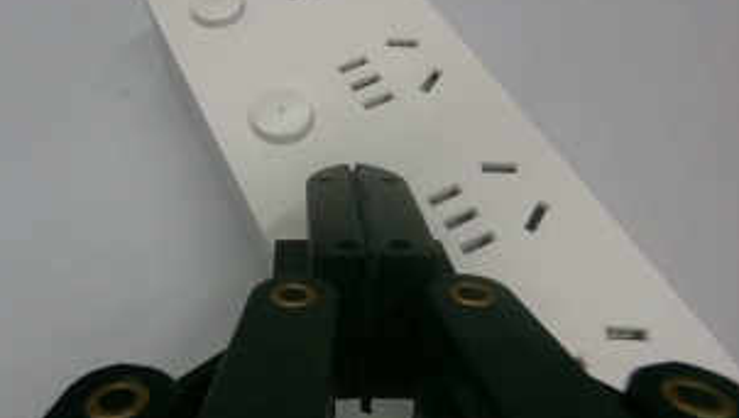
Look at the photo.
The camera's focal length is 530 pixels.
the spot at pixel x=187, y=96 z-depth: 14.3 cm
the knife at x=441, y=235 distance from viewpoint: no knife in this image
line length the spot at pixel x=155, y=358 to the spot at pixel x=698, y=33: 19.7 cm
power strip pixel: x=483, y=191
